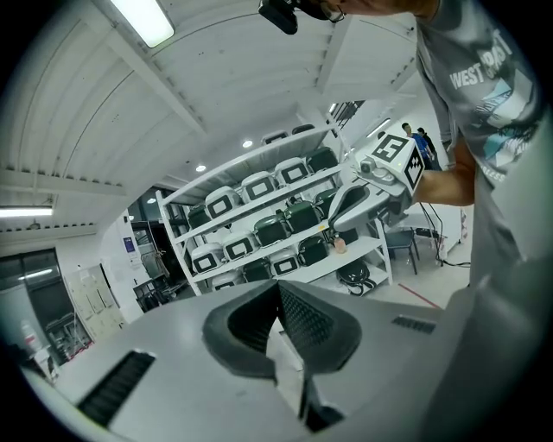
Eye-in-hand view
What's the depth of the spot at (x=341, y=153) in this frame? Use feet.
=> approximately 4.0 feet
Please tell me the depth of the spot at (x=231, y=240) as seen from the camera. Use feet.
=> approximately 3.8 feet
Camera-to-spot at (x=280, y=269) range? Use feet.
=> approximately 4.4 feet
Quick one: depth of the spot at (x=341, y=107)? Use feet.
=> approximately 11.1 feet
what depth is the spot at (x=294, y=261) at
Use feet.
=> approximately 4.4 feet
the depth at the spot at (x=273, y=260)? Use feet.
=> approximately 4.4 feet
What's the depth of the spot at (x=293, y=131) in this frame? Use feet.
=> approximately 4.4 feet
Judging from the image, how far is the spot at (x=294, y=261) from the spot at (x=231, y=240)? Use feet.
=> approximately 2.2 feet
